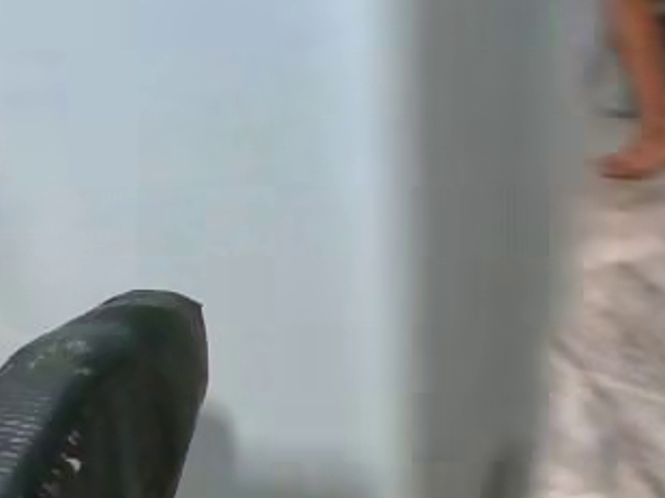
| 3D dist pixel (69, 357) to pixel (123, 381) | 0.5 cm |
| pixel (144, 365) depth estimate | 8.0 cm |
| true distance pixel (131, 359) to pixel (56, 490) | 1.3 cm |
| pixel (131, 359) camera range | 7.8 cm |
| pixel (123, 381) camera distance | 7.6 cm |
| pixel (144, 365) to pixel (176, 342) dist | 0.7 cm |
